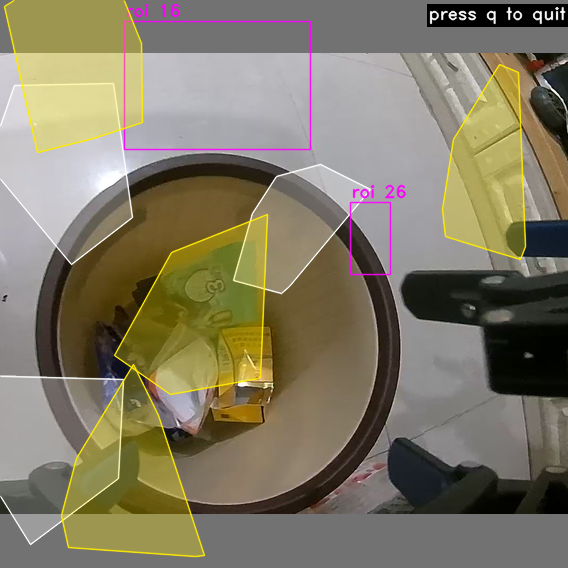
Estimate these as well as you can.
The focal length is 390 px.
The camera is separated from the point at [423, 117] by 0.851 m.
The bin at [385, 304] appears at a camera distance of 0.296 m.
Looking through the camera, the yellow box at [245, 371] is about 0.392 m away.
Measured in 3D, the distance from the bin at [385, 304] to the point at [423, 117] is 0.744 m.
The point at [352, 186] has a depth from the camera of 0.674 m.
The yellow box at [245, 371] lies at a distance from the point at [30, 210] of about 0.352 m.
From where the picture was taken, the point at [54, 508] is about 0.065 m away.
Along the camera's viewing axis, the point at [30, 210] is 0.436 m out.
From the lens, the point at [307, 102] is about 0.695 m away.
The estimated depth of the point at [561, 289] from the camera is 0.080 m.
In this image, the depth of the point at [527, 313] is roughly 0.076 m.
